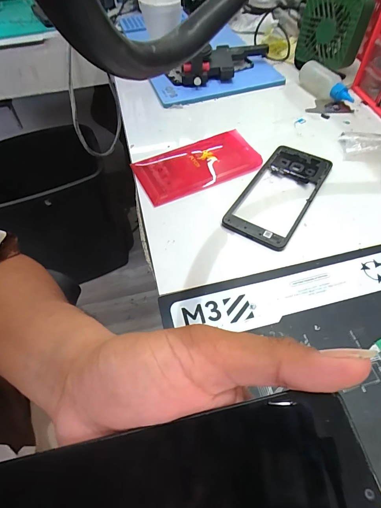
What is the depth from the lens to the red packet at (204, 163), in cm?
40.3
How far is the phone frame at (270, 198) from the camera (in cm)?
36.7
